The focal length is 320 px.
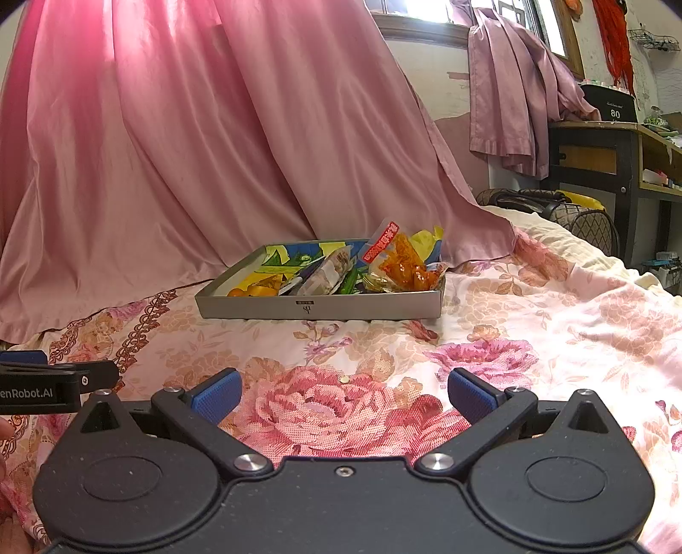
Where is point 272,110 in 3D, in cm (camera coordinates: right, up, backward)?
(-13.6, 34.8, -52.2)

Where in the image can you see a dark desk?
(614,171)

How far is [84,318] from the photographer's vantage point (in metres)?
0.451

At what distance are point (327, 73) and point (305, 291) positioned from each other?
47.1 cm

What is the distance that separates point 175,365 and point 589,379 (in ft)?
1.512

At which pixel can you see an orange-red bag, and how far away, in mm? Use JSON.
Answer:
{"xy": [401, 264], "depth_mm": 390}

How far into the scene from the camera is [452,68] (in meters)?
0.663

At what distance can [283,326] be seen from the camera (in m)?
0.404

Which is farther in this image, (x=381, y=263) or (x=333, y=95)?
(x=333, y=95)

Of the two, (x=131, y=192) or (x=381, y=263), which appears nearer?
(x=381, y=263)

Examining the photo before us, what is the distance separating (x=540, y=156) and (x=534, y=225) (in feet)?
1.450

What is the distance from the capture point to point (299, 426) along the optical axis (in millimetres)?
252

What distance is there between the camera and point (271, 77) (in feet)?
1.626

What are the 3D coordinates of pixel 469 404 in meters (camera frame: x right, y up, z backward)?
(0.046, -0.041, -0.106)

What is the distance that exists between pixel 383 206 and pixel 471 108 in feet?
1.434

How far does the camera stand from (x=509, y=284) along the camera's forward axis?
15.76 inches

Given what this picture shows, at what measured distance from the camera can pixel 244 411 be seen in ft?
0.898

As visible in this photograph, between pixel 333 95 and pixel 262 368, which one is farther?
pixel 333 95

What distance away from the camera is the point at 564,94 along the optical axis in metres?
0.555
